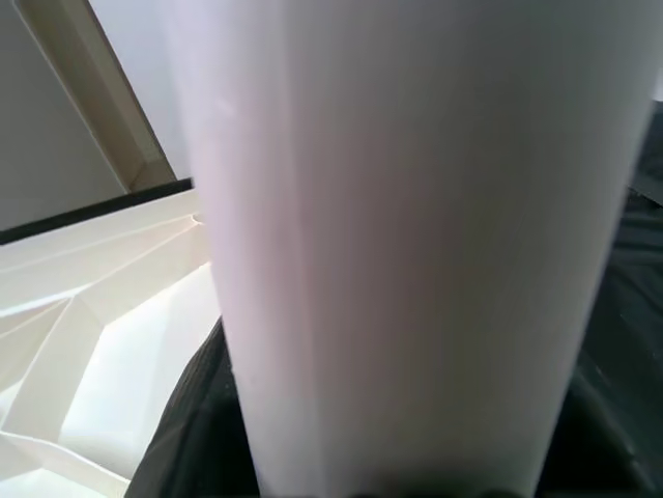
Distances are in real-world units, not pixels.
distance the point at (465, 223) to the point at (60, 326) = 28.6 cm
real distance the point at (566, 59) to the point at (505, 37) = 0.7 cm
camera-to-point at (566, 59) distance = 4.0 cm
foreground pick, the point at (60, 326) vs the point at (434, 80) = the point at (434, 80)
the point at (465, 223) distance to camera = 4.5 cm
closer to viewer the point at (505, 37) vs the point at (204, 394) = the point at (505, 37)
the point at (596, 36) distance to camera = 4.0 cm
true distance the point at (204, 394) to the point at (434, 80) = 5.2 cm
